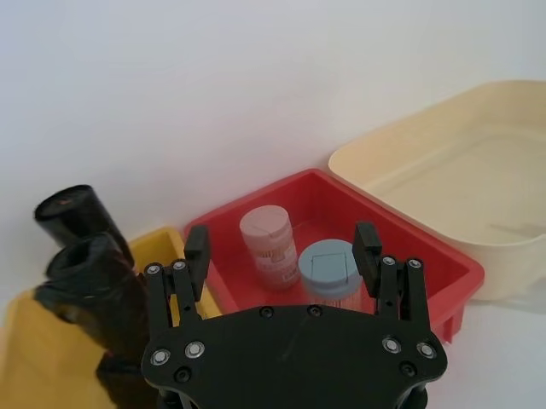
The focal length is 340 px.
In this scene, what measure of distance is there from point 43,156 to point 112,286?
0.172 meters

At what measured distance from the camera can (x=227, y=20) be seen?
339 millimetres

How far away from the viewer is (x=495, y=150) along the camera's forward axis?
19.83 inches

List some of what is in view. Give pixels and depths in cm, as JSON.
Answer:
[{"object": "garbage bag", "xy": [92, 282], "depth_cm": 20.3}]

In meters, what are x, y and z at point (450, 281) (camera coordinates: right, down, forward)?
(0.147, 0.063, 0.275)

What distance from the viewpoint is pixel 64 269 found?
20.3cm

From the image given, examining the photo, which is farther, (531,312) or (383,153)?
(383,153)

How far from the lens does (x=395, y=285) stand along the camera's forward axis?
5.55 inches

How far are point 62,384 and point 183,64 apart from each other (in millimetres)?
337

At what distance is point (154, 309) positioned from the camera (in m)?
0.135

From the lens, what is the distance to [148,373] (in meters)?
0.097

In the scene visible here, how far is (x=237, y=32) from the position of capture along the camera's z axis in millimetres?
348

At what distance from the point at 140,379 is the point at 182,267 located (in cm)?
13.0

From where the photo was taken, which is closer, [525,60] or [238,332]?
[238,332]

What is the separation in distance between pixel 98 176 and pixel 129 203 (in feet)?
0.135

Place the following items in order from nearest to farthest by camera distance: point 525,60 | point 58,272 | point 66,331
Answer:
point 58,272, point 66,331, point 525,60

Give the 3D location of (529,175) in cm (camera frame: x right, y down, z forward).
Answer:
(34.6, -4.1, 44.8)

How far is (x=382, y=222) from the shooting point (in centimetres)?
33.0
